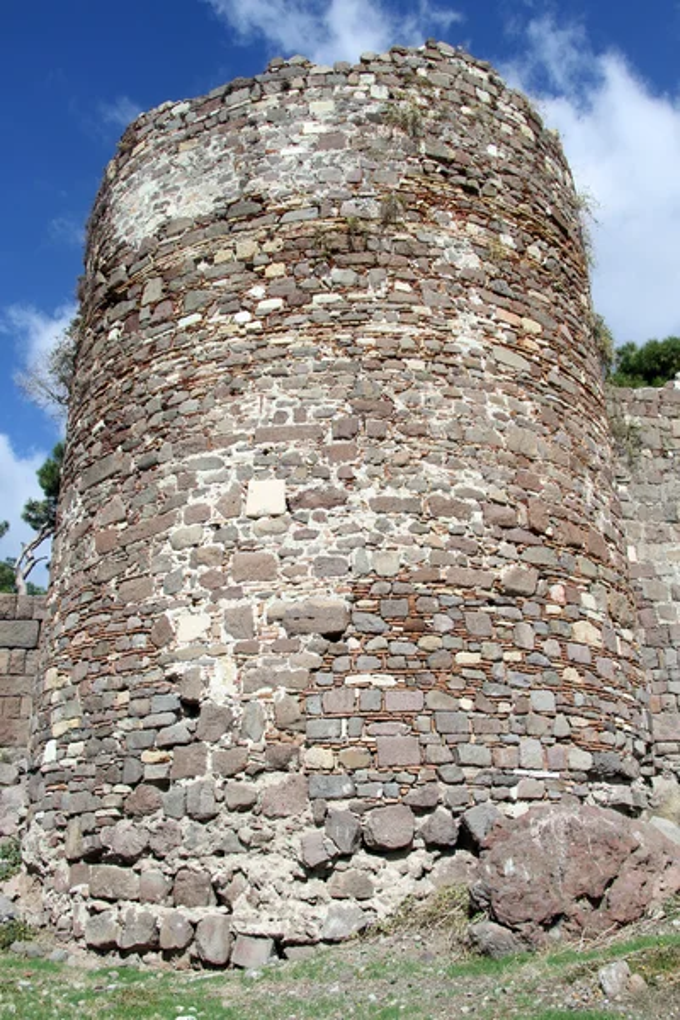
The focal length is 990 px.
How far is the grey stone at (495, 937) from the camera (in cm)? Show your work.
Edges: (467, 930), (524, 950)
True size ≈ 37.0 cm
Apparent size = √((524 − 467)² + (950 − 930)²) = 60 px
Depth = focal length × true size ÷ apparent size = 990 × 37.0 ÷ 60 = 610.5 cm
